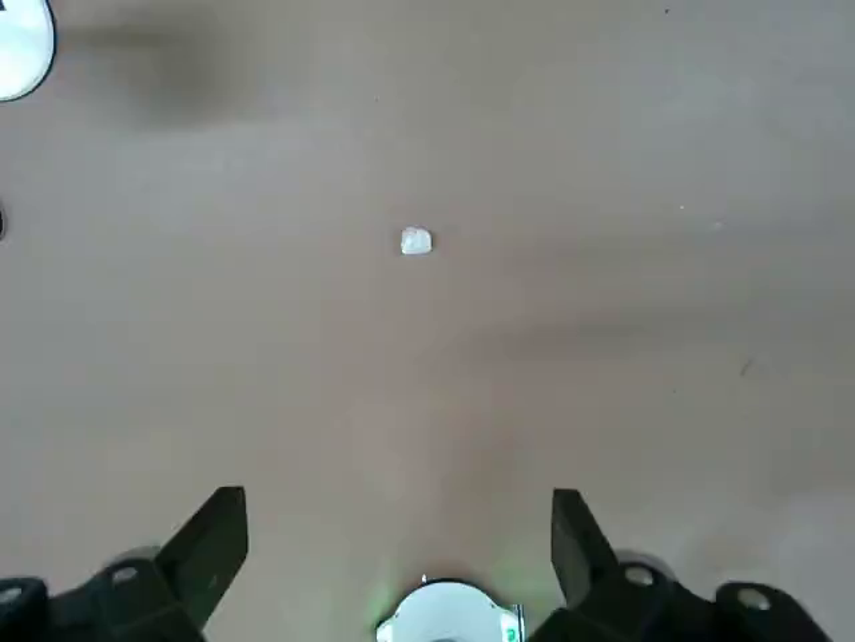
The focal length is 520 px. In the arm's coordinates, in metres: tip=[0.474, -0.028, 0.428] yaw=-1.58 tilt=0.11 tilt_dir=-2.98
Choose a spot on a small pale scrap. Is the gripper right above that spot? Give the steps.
Small pale scrap: pixel (417, 241)
Spot straight below the gripper: (421, 284)
Gap right in the picture ≈ -0.004 m
Gap up in the picture ≈ 0.048 m
Picture right, in the arm's axes = (cos(yaw), sin(yaw)) = (cos(-1.58), sin(-1.58)) = (-0.009, -1.000)
Picture up, in the arm's axes = (-sin(yaw), cos(yaw)) = (1.000, -0.009)
Move = gap right * picture right + gap up * picture up = -0.004 * (-0.009, -1.000) + 0.048 * (1.000, -0.009) = (0.048, 0.004) m
Target = tip + move = (0.474, -0.028) + (0.048, 0.004) = (0.522, -0.024) m
Length of the move = sqrt(0.048^2 + 0.004^2) = 0.048 m
Lined up (within 0.02 m)? 0.048 >= 0.02, so no
